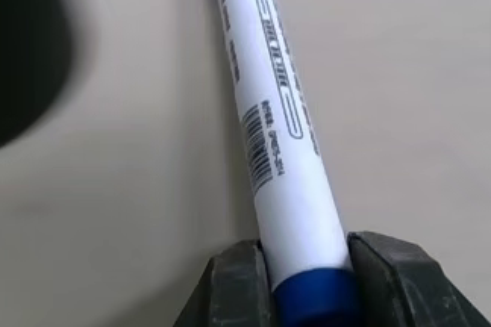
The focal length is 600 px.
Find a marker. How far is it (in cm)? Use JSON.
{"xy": [302, 233], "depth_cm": 9.8}
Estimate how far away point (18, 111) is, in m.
0.126
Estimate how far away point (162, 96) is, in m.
0.133
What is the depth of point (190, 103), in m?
0.132
